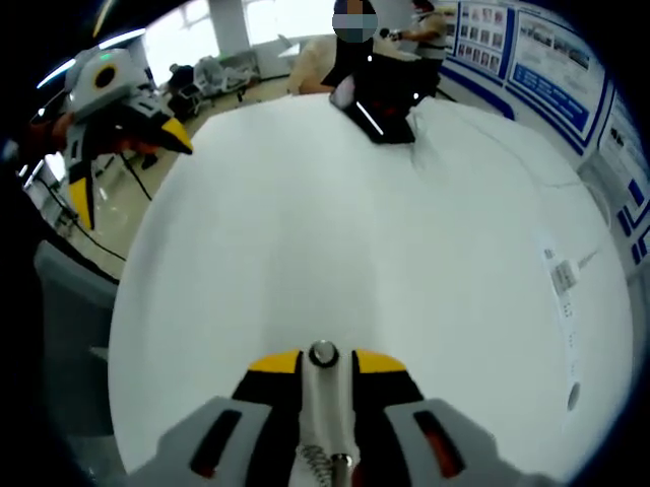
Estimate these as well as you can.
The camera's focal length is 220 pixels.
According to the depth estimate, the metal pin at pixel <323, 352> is 9.7 centimeters from the camera.
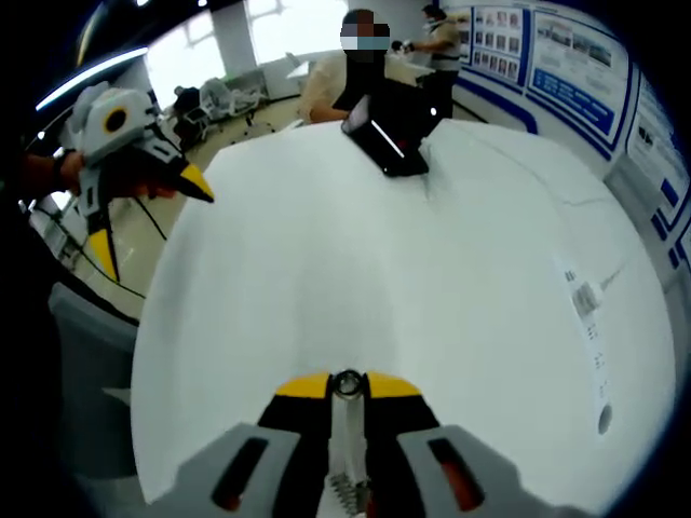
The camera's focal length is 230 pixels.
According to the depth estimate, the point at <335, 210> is 27.7 centimeters from the camera.
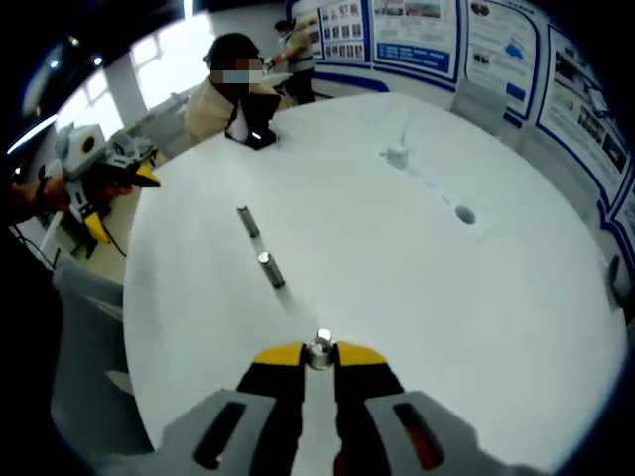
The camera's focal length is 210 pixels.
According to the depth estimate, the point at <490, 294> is 20.4 centimeters from the camera.
